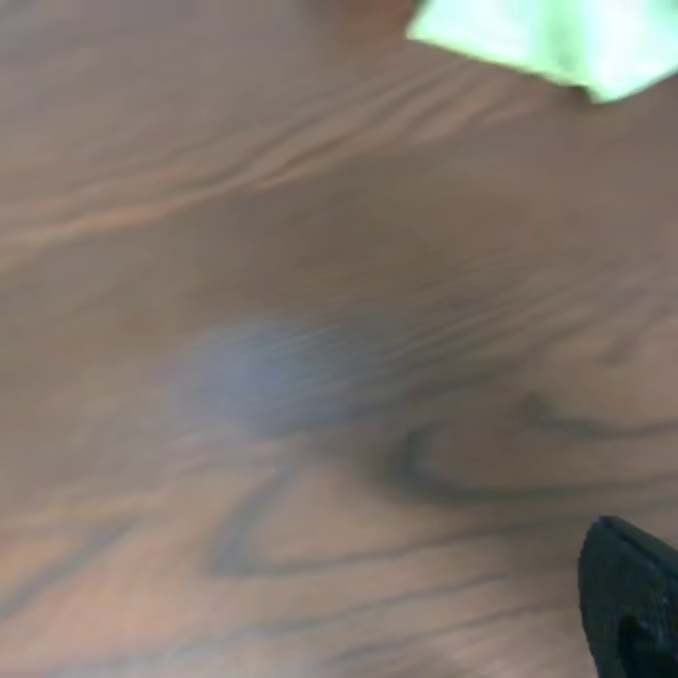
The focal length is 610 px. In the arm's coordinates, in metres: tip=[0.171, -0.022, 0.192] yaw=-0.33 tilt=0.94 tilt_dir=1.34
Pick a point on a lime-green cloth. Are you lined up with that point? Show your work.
Lime-green cloth: at (560, 34)
Spot straight below the gripper: (341, 632)
Offset right in the image ≈ 0.163 m
Offset up in the image ≈ 0.360 m
Image right, in the arm's axes = (cos(yaw), sin(yaw)) = (cos(-0.33), sin(-0.33)) = (0.946, -0.324)
Image up, in the arm's axes = (-sin(yaw), cos(yaw)) = (0.324, 0.946)
Move = offset right × image right + offset up × image up = 0.163 × (0.946, -0.324) + 0.360 × (0.324, 0.946) = (0.271, 0.288) m
Target = tip + move = (0.171, -0.022) + (0.271, 0.288) = (0.442, 0.266) m
Distance to move = √(0.271² + 0.288²) = 0.395 m
Lined up (within 0.02 m)? 0.395 ≥ 0.02, so no
